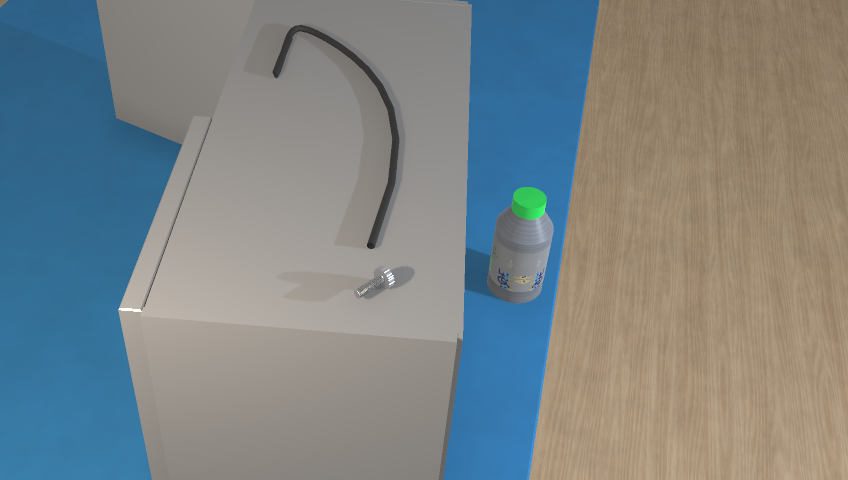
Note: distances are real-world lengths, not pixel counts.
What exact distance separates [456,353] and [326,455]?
13.5 centimetres

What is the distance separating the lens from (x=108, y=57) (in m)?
1.05

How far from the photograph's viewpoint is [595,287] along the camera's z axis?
2163 mm

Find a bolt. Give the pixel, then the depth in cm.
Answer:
(379, 280), 61.2 cm

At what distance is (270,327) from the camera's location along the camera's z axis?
0.59 metres

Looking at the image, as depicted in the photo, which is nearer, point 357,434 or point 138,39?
point 357,434

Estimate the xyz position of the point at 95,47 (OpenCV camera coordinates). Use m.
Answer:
(-0.403, -0.236, 1.215)

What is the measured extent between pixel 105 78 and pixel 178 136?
164mm

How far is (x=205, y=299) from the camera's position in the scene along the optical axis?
1.976 feet

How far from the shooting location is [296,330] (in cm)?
59.0

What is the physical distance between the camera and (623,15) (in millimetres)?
3075

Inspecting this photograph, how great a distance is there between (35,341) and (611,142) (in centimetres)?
192.6

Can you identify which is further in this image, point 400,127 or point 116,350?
point 116,350

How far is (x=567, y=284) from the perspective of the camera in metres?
2.16

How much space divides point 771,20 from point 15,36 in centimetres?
251.6

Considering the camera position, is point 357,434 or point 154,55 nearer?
point 357,434

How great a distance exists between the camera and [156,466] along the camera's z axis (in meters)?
0.70

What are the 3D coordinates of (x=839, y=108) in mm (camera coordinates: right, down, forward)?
(1159, -367, 2764)
